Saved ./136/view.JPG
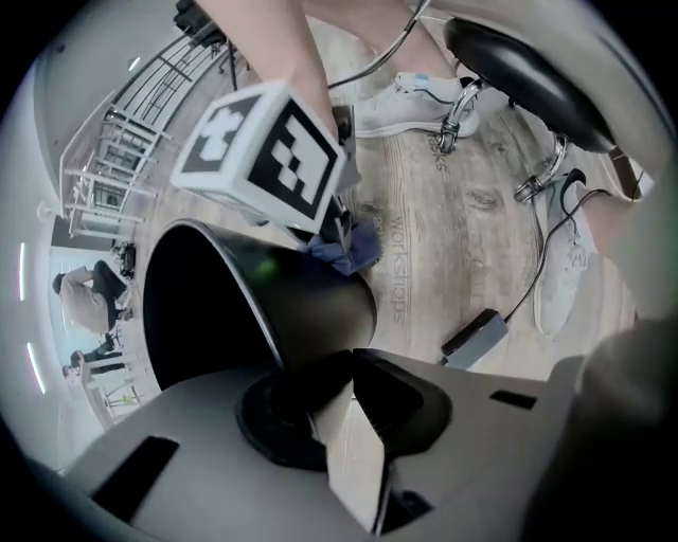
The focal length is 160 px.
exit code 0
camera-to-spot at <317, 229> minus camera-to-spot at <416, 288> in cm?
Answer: About -15.8 cm.
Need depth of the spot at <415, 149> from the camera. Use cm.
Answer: About 26.9 cm.
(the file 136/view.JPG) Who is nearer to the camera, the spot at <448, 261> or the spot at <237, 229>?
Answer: The spot at <448, 261>.
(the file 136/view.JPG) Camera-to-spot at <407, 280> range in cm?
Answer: About 26.9 cm.
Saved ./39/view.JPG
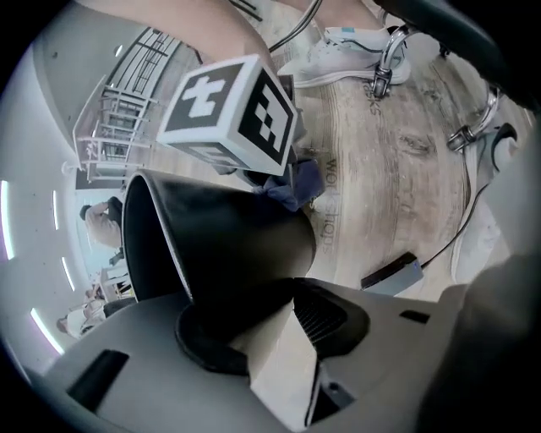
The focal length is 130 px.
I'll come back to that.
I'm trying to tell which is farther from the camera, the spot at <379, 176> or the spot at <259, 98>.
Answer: The spot at <379, 176>.
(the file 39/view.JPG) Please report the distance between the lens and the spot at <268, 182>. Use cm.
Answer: About 18.8 cm.
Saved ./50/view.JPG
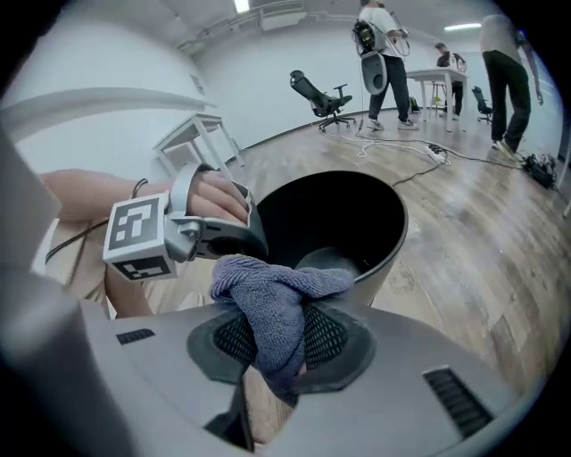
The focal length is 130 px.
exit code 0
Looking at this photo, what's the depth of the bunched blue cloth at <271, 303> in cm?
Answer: About 6.7 cm.
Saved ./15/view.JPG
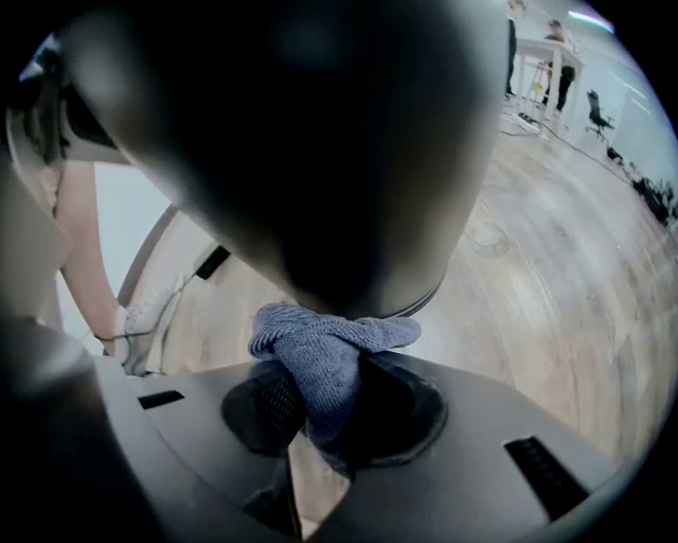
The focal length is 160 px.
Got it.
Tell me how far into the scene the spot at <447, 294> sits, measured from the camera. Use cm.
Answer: About 15.1 cm.
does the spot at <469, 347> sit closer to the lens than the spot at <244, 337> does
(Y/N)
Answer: Y.
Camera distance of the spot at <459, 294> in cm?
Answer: About 14.6 cm.
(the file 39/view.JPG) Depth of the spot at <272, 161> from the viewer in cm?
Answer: About 9.2 cm.
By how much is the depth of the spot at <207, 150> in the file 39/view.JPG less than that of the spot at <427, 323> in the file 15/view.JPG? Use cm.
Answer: 6.5 cm.
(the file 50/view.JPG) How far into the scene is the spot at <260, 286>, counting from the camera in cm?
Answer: About 7.0 cm.
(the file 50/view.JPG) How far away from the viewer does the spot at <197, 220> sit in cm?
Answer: About 11.5 cm.
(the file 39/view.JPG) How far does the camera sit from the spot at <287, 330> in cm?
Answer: About 30.6 cm.
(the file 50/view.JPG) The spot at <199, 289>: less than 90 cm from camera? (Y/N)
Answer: Y.
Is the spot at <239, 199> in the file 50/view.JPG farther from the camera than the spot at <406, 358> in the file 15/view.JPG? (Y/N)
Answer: Y.
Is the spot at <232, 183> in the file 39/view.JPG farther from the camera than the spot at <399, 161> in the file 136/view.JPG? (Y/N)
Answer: Y.
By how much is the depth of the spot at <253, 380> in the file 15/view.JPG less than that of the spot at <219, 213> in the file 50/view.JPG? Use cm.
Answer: 7.4 cm.
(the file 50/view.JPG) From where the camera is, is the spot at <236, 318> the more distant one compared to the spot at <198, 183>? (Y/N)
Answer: N.
